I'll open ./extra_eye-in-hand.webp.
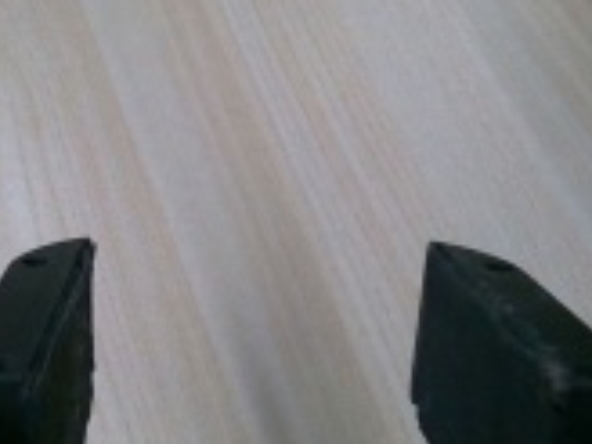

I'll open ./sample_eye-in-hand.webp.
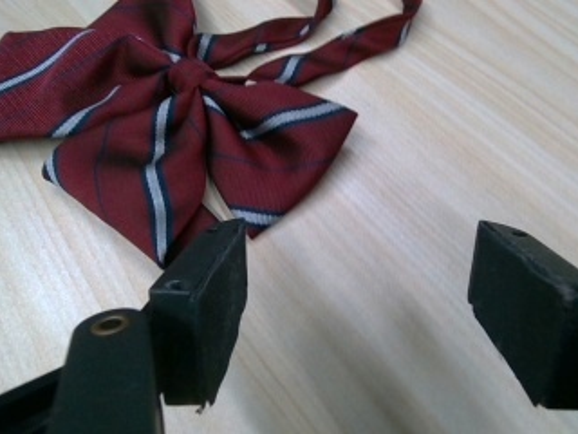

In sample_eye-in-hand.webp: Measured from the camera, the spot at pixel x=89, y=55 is 16.2 cm away.
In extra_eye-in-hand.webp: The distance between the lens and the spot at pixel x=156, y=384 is 16.9 cm.
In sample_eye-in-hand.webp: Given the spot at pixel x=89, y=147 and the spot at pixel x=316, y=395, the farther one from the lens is the spot at pixel x=89, y=147.
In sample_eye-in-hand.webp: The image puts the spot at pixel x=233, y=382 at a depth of 12.4 cm.
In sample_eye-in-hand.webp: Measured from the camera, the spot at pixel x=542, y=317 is 6.7 cm away.
